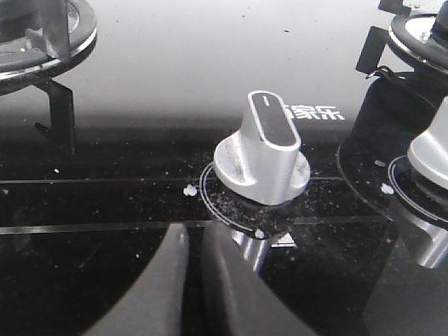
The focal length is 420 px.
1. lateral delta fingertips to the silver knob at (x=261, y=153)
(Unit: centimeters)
right by 3 cm
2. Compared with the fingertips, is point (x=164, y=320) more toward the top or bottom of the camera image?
bottom
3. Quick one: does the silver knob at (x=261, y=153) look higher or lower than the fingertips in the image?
higher
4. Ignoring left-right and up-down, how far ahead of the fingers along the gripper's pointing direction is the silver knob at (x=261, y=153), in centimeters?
6 cm
